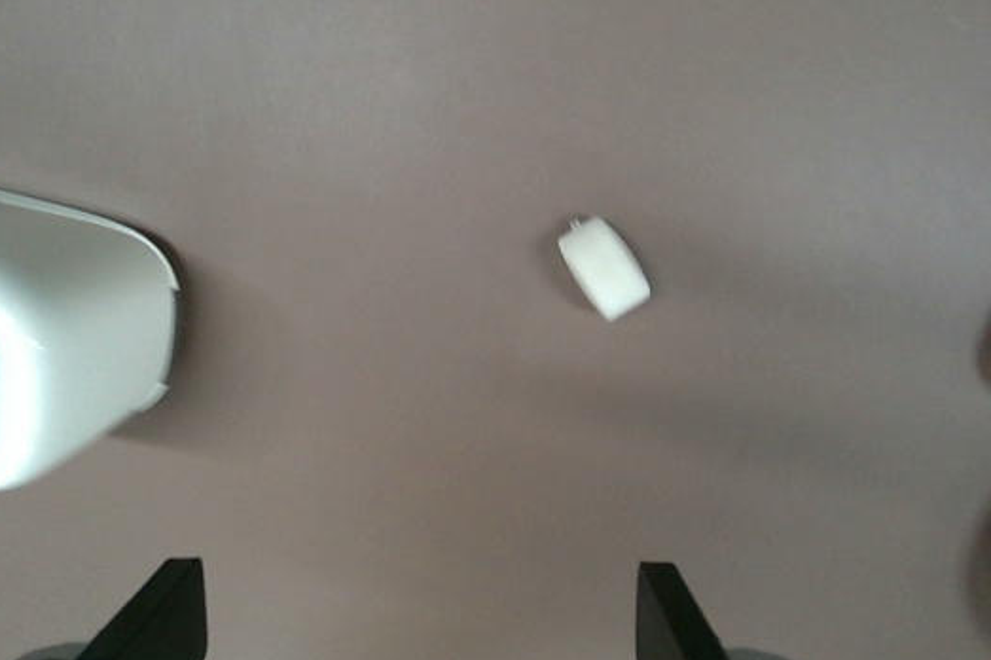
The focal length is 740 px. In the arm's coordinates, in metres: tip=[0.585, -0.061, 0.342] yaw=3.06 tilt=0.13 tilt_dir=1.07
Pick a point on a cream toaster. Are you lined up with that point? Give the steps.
Cream toaster: pixel (6, 340)
Spot straight below the gripper: (477, 314)
Offset right in the image ≈ -0.222 m
Offset up in the image ≈ 0.020 m (as if seen from straight overhead; perspective puts the point's pixel below the landing spot)
Image right, in the arm's axes = (cos(yaw), sin(yaw)) = (cos(3.06), sin(3.06)) = (-0.997, 0.082)
Image up, in the arm's axes = (-sin(yaw), cos(yaw)) = (-0.082, -0.997)
Move = offset right × image right + offset up × image up = -0.222 × (-0.997, 0.082) + 0.020 × (-0.082, -0.997) = (0.220, -0.038) m
Target = tip + move = (0.585, -0.061) + (0.220, -0.038) = (0.805, -0.099) m
Distance to move = √(0.220² + (-0.038)²) = 0.223 m
Lined up (within 0.02 m)? 0.223 ≥ 0.02, so no
